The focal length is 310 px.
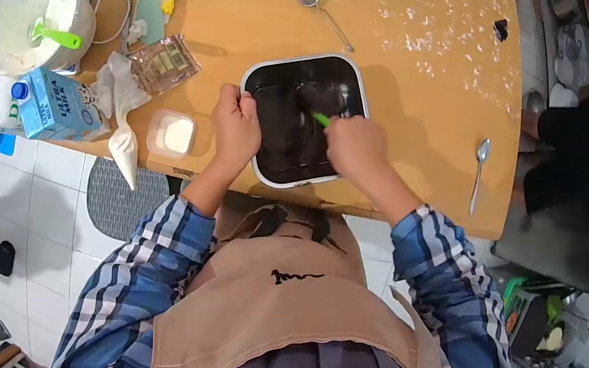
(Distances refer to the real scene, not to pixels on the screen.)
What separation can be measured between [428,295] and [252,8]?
545 mm

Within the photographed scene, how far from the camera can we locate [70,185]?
1.142 meters

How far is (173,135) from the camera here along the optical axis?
20.09 inches

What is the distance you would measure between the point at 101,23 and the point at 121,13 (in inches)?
1.85

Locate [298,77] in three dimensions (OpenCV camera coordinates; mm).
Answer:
(12, -197, 558)

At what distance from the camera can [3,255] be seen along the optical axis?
1.034m

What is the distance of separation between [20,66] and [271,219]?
0.525 metres

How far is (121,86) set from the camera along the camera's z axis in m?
0.466

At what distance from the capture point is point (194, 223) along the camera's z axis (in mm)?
357

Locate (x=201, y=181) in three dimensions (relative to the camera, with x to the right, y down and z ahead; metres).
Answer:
(-0.115, -0.003, 0.375)

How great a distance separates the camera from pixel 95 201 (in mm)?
760

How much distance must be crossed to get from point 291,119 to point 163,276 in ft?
1.177

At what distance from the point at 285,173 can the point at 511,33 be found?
0.694m

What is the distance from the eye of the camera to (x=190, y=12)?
500mm

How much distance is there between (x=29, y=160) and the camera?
108.6 centimetres

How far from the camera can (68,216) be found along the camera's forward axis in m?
1.160

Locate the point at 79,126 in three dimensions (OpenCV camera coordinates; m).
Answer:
(-0.327, -0.083, 0.389)
